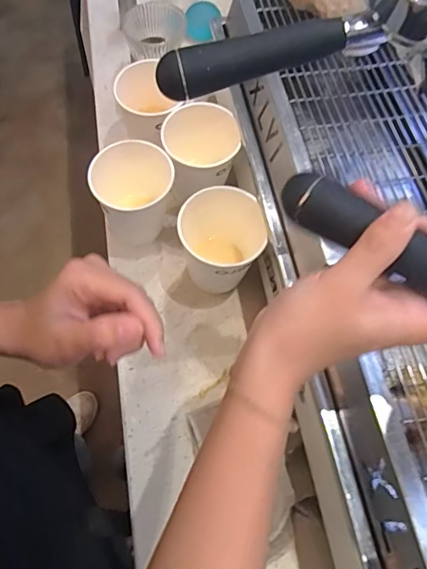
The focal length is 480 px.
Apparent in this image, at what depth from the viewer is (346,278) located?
0.255 metres

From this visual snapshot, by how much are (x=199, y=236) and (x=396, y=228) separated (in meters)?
0.313

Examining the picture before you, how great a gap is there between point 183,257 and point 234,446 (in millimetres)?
321

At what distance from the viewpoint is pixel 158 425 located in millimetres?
498

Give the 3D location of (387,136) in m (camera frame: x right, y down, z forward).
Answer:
(0.157, -0.139, 0.447)

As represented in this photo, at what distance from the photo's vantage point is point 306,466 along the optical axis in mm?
476

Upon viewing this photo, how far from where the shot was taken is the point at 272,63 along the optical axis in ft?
1.037

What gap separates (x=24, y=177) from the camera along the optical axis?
4.667 ft

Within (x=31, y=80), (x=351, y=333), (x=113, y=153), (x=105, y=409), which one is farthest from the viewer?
(x=31, y=80)

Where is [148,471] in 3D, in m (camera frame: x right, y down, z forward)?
(-0.067, 0.175, 0.482)

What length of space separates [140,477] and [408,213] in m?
0.359

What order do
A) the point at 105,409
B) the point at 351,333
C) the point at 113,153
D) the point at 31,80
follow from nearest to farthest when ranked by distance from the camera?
the point at 351,333 → the point at 113,153 → the point at 105,409 → the point at 31,80

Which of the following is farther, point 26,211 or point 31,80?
point 31,80

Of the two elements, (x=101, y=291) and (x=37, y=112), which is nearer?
(x=101, y=291)

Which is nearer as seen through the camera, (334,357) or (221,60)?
(334,357)

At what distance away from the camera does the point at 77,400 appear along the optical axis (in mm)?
1208

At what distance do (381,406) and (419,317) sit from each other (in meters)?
0.123

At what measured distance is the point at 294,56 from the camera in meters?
0.317

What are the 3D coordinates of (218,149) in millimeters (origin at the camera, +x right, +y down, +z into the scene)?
(5, -166, 560)

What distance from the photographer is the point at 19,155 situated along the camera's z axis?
1.438 m

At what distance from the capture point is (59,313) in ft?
0.921

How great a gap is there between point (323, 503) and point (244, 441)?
0.241 metres

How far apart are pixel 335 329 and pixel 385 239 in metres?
0.052
